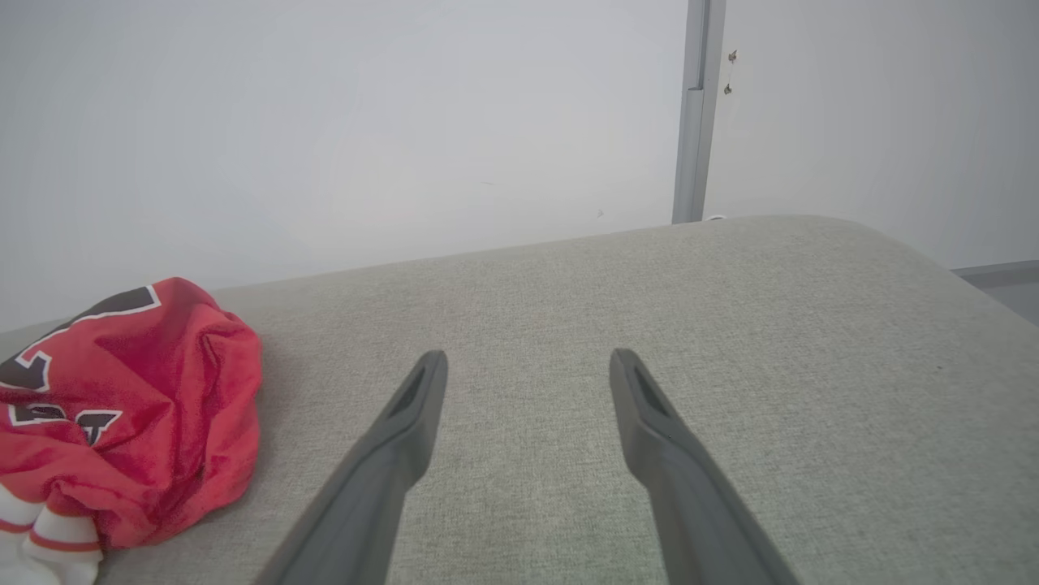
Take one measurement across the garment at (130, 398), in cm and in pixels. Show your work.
Physical size ≈ 12.9 cm
Endpoints: (130, 291), (130, 546)
Size in the image = 546 - 291 = 255 px
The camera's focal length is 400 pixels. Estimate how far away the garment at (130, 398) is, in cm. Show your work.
Depth = focal length * physical size / size in the image = 400 * 12.9 / 255 = 20.2 cm
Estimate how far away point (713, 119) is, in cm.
56.5
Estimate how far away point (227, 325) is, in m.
0.225
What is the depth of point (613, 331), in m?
0.264
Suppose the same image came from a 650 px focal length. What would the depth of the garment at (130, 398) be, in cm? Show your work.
Depth = focal length * physical size / size in the image = 650 * 12.9 / 255 = 32.9 cm
